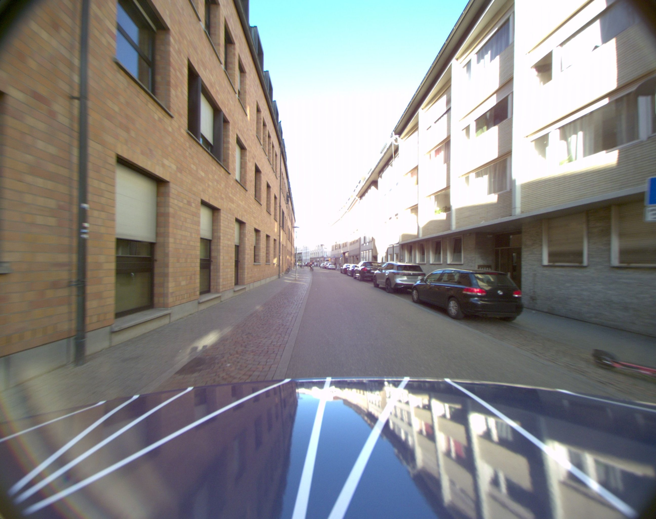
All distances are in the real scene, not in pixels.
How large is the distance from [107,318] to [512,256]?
1309 centimetres

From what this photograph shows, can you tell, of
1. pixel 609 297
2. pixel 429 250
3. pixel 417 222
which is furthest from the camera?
pixel 417 222

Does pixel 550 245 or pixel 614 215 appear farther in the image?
pixel 550 245

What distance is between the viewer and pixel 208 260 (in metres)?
8.52

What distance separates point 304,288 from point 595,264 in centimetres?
1199

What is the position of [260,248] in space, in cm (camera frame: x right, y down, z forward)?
(-440, -82, 1463)

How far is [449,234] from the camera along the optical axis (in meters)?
11.5

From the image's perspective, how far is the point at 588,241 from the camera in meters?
6.27

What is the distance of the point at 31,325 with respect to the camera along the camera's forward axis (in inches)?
119

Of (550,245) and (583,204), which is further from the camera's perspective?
(550,245)

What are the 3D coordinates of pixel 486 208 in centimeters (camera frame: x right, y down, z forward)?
(654, -224, 957)

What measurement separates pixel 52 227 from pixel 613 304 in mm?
11317

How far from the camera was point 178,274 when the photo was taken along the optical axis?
6.18 m

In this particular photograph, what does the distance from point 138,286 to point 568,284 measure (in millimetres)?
11726

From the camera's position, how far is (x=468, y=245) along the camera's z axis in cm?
1132

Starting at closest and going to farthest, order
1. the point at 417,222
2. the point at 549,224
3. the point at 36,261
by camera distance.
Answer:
the point at 36,261
the point at 549,224
the point at 417,222

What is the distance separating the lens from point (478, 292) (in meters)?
6.06

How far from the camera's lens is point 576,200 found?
6228 mm

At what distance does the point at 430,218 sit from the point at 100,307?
15.5 meters

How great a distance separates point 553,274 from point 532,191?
8.91 ft

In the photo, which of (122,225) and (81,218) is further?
(122,225)

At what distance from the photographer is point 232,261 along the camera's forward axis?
32.7 ft

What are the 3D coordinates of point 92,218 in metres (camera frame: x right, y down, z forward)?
(-3.94, -0.72, 3.82)
